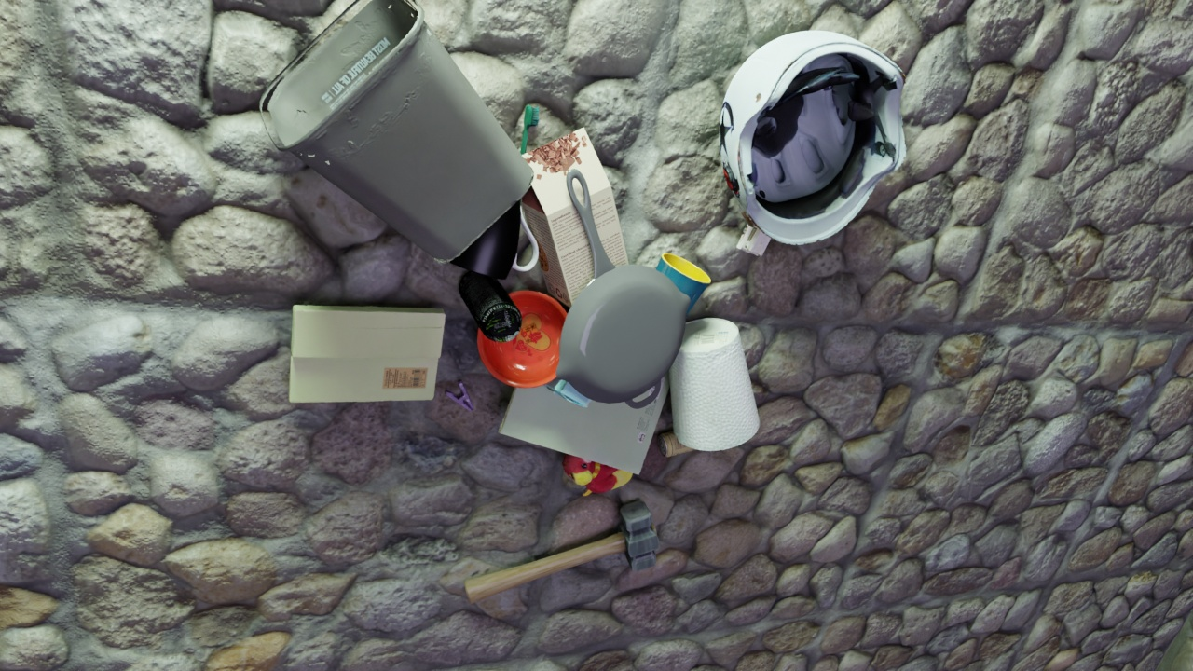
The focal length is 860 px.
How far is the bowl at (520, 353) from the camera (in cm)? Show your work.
Edge pixels: (521, 290), (521, 388)
Actual size ≈ 13.2 cm
Size in the image = 388 - 290 = 98 px
Distance = focal length · actual size / size in the image = 860 · 13.2 / 98 = 115.8 cm
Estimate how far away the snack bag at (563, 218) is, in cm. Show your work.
Edge pixels: (528, 151), (570, 305)
Actual size ≈ 20.3 cm
Size in the image = √((570 - 528)² + (305 - 151)²) = 160 px
Distance = focal length · actual size / size in the image = 860 · 20.3 / 160 = 109.1 cm
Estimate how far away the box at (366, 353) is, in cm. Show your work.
Edge pixels: (290, 351), (441, 354)
Actual size ≈ 19.1 cm
Size in the image = √((441 - 290)² + (354 - 351)²) = 151 px
Distance = focal length · actual size / size in the image = 860 · 19.1 / 151 = 108.8 cm
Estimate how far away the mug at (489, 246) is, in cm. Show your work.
Edge pixels: (451, 264), (520, 202)
Actual size ≈ 11.5 cm
Size in the image = √((520 - 451)² + (264 - 202)²) = 93 px
Distance = focal length · actual size / size in the image = 860 · 11.5 / 93 = 106.3 cm
